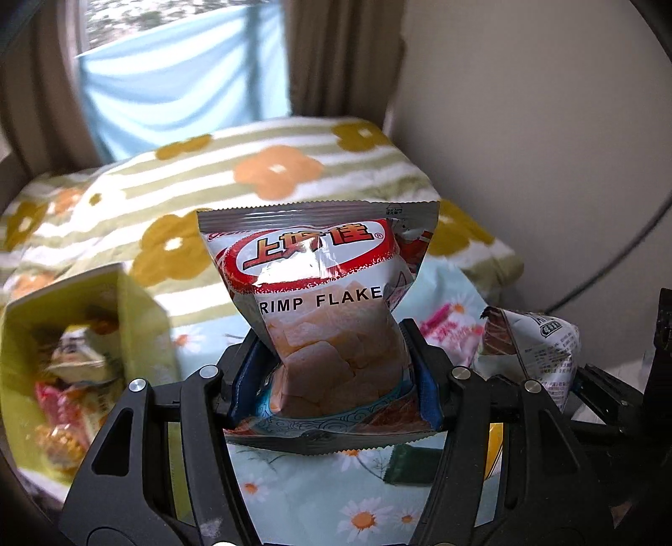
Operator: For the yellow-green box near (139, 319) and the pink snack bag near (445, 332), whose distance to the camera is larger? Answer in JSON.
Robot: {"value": "pink snack bag"}
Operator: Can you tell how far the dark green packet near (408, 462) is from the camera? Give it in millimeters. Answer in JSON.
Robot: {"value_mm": 209}
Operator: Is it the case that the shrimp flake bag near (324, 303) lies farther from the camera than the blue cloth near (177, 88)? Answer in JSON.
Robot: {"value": false}
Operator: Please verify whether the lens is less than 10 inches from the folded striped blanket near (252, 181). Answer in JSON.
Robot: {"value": false}
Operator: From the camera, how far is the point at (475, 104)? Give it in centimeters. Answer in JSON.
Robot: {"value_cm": 64.6}
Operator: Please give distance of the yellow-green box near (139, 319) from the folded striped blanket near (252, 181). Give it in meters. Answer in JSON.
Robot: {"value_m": 0.645}
